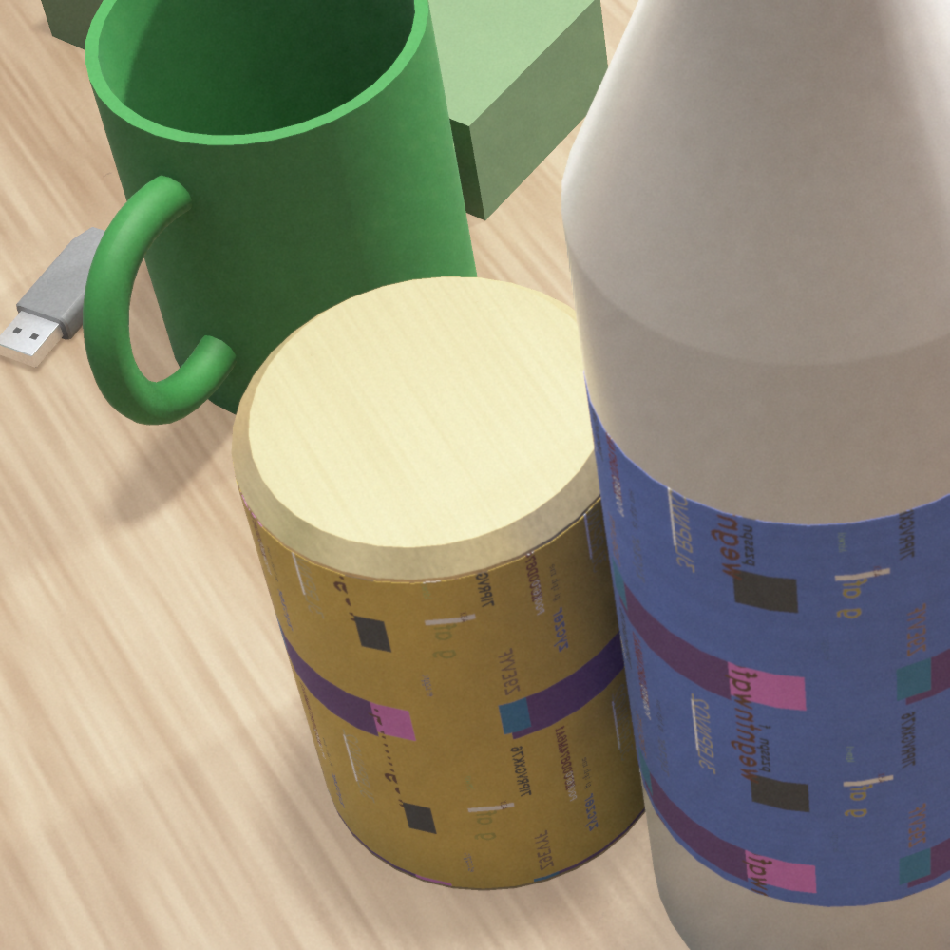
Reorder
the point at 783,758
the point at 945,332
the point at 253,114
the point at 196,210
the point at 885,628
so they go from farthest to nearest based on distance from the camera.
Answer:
the point at 253,114 → the point at 196,210 → the point at 783,758 → the point at 885,628 → the point at 945,332

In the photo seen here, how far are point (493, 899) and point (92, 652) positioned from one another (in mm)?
115

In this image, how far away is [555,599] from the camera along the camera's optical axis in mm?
483

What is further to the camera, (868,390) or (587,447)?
(587,447)

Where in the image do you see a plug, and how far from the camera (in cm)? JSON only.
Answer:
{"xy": [51, 303], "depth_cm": 66.7}

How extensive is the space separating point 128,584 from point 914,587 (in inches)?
9.57

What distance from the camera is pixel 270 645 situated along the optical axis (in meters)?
0.598

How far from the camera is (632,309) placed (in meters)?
0.391

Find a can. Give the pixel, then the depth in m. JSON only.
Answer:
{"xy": [446, 578], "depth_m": 0.468}

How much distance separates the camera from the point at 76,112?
72.6 centimetres

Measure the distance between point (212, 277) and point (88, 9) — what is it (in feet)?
0.496

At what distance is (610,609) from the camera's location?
1.636ft

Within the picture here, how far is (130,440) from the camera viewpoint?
645 mm

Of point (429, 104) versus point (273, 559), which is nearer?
point (273, 559)

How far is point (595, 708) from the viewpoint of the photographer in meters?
0.513

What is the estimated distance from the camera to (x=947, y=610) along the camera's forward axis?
0.431m

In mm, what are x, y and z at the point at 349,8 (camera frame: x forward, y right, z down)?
(634, -30, -110)

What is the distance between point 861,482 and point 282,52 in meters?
0.288

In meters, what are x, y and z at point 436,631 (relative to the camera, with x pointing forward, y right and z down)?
(0.480, -0.007, 0.028)
